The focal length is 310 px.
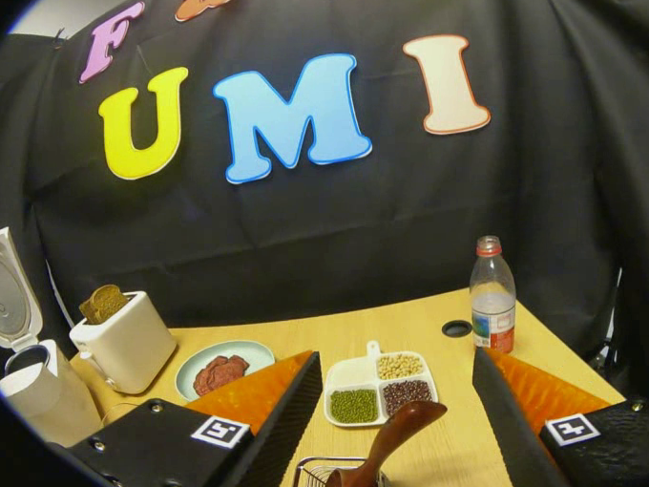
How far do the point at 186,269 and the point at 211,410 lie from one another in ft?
2.61

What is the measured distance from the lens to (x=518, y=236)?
63.3 cm

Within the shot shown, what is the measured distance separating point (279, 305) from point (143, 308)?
0.36 meters

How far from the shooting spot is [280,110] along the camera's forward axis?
66.6cm

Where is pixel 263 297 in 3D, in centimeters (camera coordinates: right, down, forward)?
(-16.4, 16.0, 79.4)

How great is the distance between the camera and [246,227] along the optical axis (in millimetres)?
749

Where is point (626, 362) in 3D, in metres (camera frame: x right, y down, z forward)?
(0.725, 0.377, 0.433)

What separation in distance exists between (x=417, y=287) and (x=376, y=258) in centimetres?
13.3

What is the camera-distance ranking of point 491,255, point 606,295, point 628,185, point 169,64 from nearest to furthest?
1. point 491,255
2. point 628,185
3. point 606,295
4. point 169,64

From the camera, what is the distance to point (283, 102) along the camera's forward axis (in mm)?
659

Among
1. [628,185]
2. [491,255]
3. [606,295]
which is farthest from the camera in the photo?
[606,295]

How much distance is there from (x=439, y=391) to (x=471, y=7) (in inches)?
38.27

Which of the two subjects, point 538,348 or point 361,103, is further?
point 361,103

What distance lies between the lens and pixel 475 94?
57.3cm

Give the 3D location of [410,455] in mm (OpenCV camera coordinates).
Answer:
(80, 290, 273)

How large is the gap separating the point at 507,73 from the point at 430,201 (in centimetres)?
42.1

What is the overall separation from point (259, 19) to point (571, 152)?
89.3cm

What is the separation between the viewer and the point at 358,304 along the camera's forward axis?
75.7cm

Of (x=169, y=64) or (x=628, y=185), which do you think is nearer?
(x=628, y=185)

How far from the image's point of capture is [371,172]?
26.21 inches

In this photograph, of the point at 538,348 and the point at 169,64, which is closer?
the point at 538,348

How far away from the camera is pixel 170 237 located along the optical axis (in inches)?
31.05

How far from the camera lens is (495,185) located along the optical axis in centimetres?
61.3
